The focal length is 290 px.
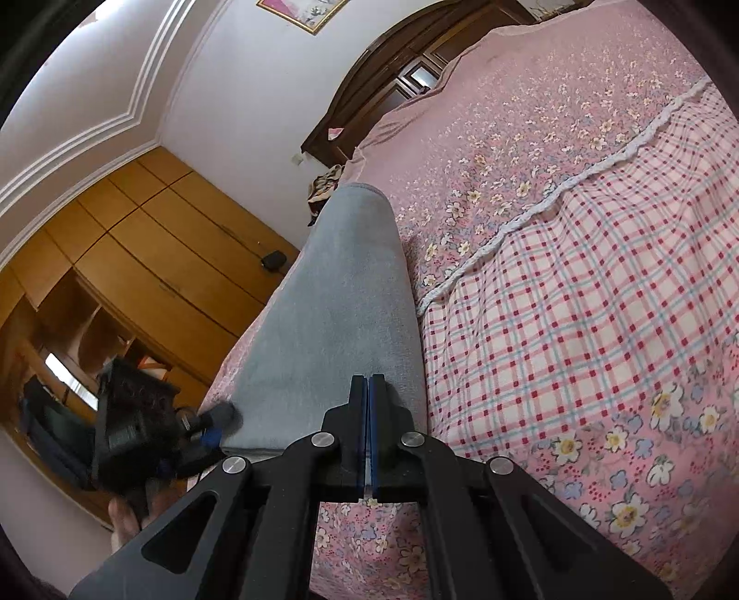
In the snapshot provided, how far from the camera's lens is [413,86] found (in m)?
1.634

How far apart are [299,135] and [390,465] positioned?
2696 millimetres

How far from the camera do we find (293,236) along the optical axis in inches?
112.60

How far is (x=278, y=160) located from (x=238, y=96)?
0.809 meters

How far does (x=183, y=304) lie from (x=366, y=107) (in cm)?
206.6

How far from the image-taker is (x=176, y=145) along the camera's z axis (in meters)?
2.188

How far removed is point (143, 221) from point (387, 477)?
2.733 meters

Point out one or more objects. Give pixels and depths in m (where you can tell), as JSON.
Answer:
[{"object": "bed cover", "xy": [578, 277]}, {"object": "dark wooden headboard", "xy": [393, 69], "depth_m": 1.586}, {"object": "grey pants", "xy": [342, 296]}]

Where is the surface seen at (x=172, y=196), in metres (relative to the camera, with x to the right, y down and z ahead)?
(-1.888, -1.137, 2.109)

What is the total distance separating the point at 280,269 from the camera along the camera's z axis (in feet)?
8.710

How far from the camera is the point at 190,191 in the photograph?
7.526 feet

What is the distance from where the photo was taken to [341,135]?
2.001 meters

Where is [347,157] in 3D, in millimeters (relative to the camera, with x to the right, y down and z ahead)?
(-171, -1285, 2090)

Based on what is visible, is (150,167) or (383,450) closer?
(383,450)

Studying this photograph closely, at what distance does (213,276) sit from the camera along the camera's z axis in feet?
6.887

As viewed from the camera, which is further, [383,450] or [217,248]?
[217,248]

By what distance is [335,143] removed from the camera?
206.1 cm
